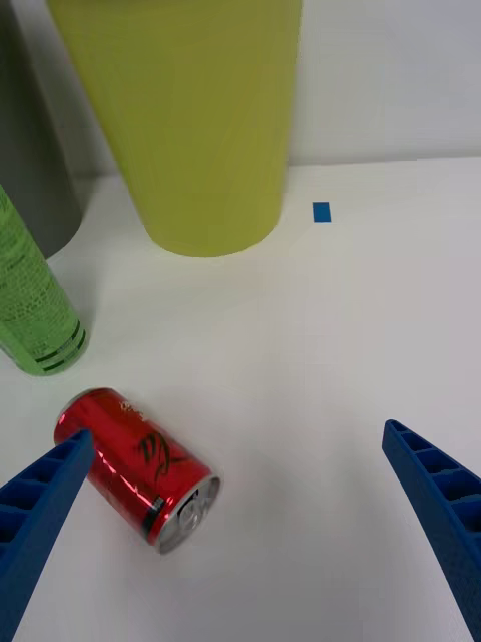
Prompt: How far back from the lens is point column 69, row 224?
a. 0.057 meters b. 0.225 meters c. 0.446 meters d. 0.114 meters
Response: c

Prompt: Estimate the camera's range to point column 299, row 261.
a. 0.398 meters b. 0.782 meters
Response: a

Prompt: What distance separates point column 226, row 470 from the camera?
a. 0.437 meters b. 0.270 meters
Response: b

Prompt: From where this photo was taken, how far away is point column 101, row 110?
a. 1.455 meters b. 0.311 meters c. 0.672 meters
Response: b

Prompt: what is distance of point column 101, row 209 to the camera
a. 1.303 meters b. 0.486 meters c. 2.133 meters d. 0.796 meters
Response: b

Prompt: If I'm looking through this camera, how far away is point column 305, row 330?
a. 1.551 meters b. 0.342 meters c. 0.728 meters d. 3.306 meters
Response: b

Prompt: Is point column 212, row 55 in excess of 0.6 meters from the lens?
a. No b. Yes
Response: a

